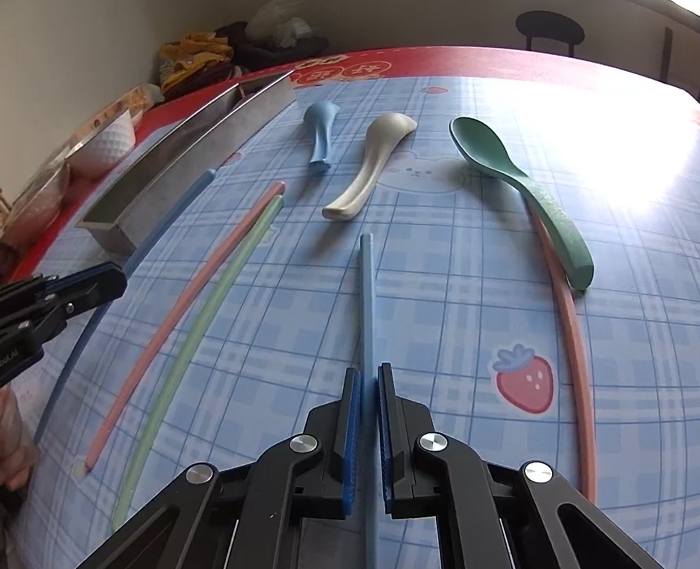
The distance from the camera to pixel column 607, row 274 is 13.1 cm.
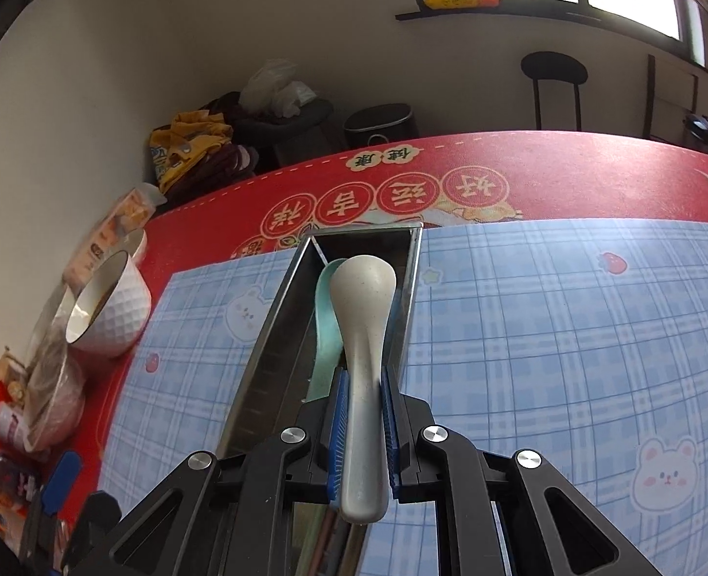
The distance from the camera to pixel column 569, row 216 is 22.2 cm.
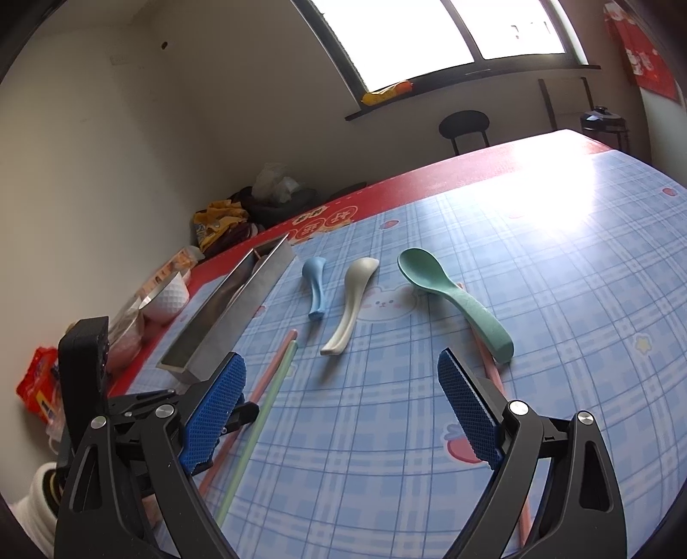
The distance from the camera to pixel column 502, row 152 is 41.8 cm.
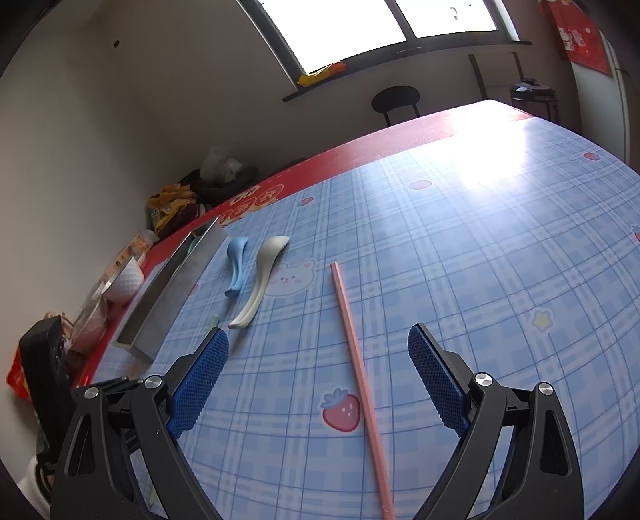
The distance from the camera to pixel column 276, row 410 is 14.7 cm.
